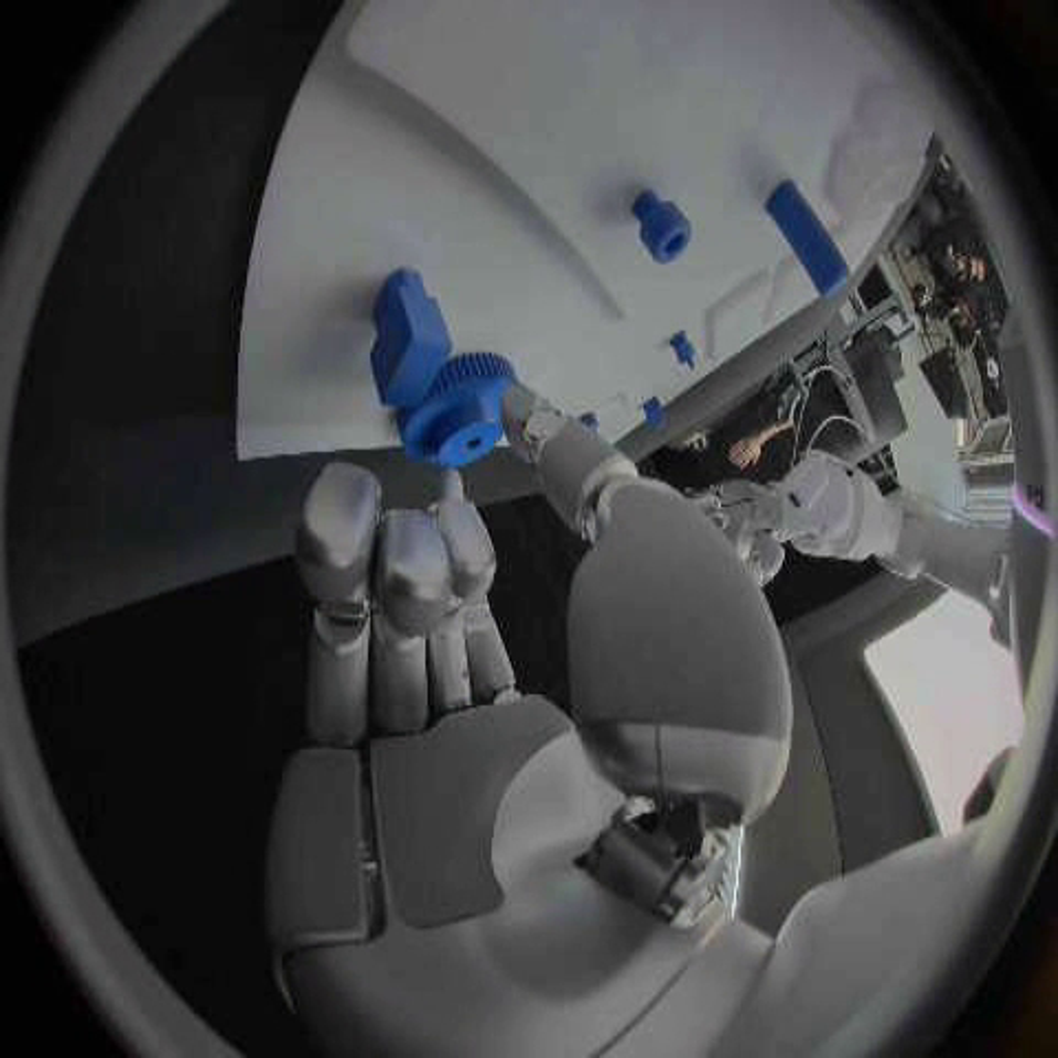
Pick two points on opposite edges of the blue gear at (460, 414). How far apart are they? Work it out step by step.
Physical size ≈ 5.5 cm
Edges: (420, 459), (507, 363)
Size in pixels = √((507 - 420)² + (459 - 363)²) = 130 px
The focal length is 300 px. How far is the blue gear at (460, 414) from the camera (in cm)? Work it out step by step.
Depth = focal length · physical size / size in pixels = 300 · 5.5 / 130 = 12.7 cm
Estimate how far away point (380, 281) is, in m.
0.07
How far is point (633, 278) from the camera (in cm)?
9.8
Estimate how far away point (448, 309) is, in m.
0.09
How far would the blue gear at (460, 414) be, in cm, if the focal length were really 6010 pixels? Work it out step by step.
Depth = focal length · physical size / size in pixels = 6010 · 5.5 / 130 = 254.3 cm
